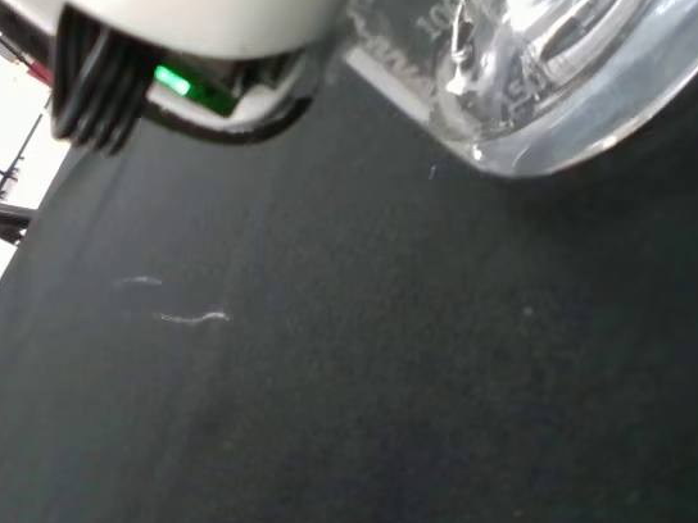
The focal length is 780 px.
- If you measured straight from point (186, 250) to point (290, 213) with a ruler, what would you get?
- 79 mm.
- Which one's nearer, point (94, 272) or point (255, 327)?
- Point (255, 327).
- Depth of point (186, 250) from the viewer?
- 303 mm.
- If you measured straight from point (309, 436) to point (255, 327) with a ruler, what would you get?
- 56 mm.
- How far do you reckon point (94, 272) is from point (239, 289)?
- 197 mm.
